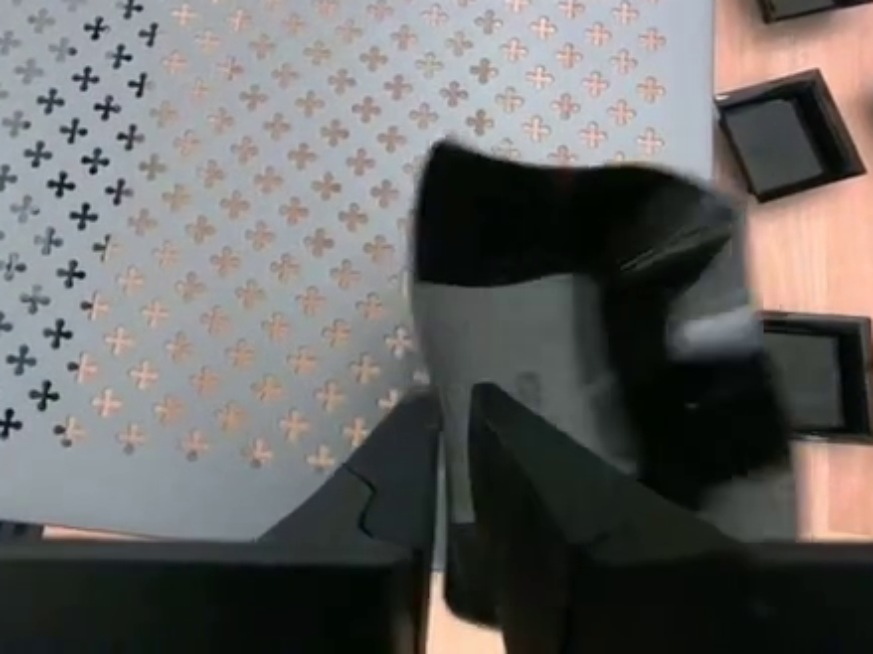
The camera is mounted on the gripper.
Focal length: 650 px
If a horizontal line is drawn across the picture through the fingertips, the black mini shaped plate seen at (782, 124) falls above it.
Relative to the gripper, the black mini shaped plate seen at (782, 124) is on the right.
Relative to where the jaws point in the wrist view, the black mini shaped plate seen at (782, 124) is 24 mm up.
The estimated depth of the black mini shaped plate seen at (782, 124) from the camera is 344 mm.
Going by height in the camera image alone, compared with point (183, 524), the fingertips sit higher.
